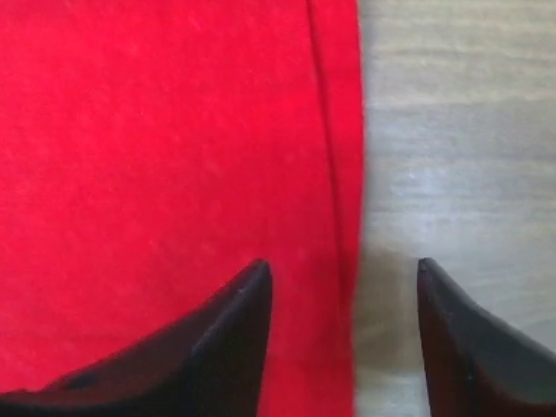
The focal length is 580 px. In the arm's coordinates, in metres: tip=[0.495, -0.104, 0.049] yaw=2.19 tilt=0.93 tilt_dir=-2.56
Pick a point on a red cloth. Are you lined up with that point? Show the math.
Red cloth: at (111, 141)
Spot straight below the gripper: (340, 265)
Gap right in the image ≈ -0.070 m
Gap up in the image ≈ 0.039 m
Image right, in the arm's axes = (cos(yaw), sin(yaw)) = (cos(2.19), sin(2.19)) = (-0.580, 0.814)
Image up, in the arm's axes = (-sin(yaw), cos(yaw)) = (-0.814, -0.580)
Move = gap right · image right + gap up · image up = -0.070 · (-0.580, 0.814) + 0.039 · (-0.814, -0.580) = (0.009, -0.080) m
Target = tip + move = (0.495, -0.104) + (0.009, -0.080) = (0.504, -0.184) m
Length of the move = √(0.009² + (-0.080)²) = 0.081 m
Lined up (within 0.02 m)? 0.081 ≥ 0.02, so no
